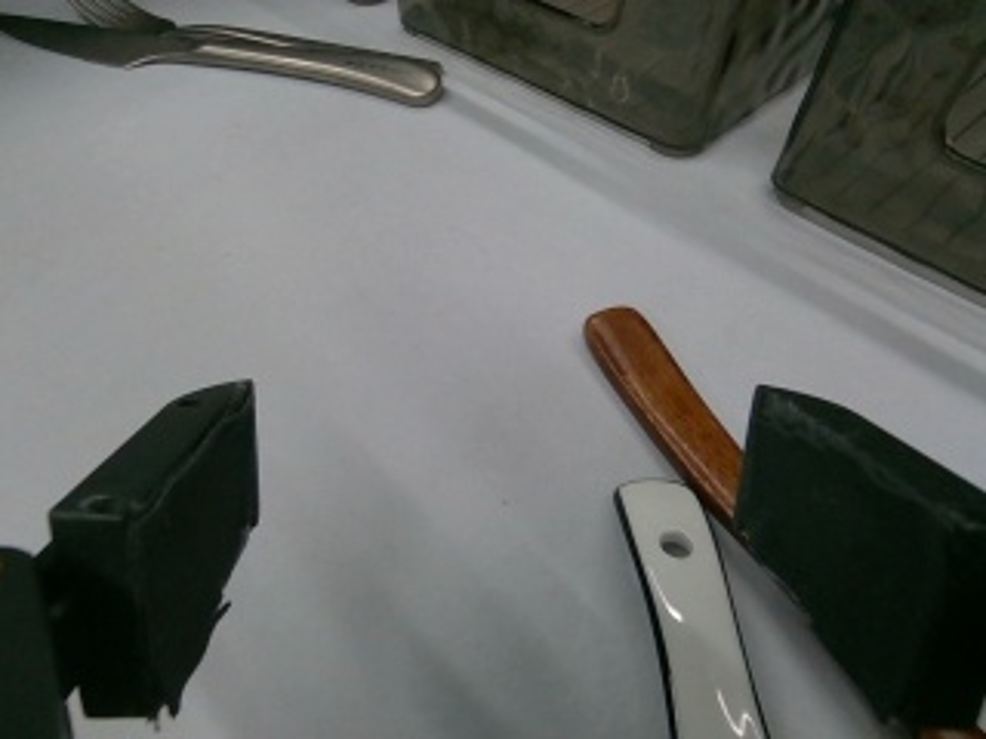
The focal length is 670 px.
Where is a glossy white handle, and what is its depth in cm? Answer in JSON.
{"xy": [691, 608], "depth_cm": 11.7}
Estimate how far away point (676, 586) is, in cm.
12.0
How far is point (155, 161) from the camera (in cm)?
23.8
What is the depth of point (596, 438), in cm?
15.4
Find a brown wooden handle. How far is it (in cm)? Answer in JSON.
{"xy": [657, 395], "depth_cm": 15.4}
